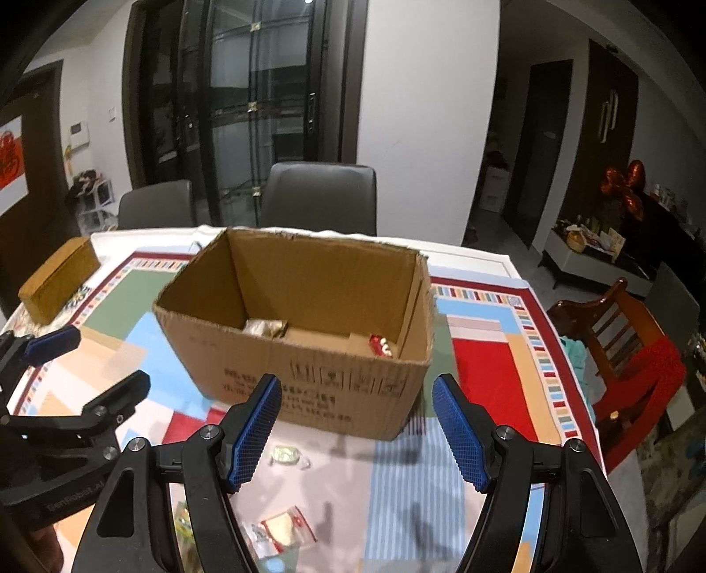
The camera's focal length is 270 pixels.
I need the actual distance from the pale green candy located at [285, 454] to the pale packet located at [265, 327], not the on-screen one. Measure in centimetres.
16.3cm
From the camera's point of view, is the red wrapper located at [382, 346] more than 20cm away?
Yes
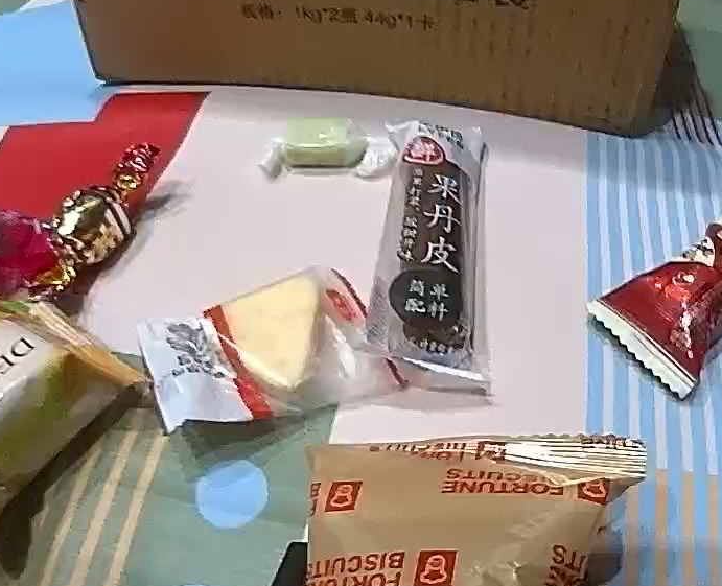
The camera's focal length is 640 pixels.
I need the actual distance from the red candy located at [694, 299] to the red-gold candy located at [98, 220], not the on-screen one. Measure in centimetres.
17.0cm
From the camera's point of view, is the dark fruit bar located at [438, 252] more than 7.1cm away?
Yes
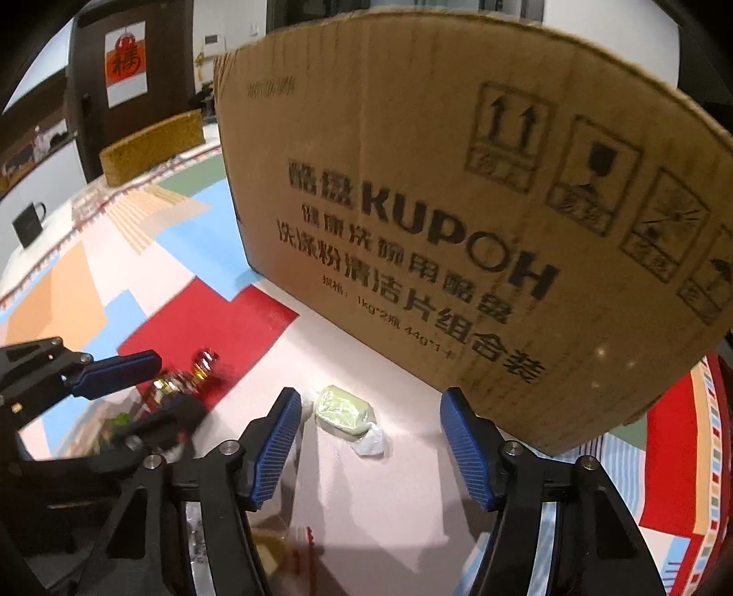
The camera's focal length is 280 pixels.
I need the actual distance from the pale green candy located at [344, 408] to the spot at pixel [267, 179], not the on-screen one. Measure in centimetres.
11.2cm
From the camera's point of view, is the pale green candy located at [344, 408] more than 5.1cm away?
Yes
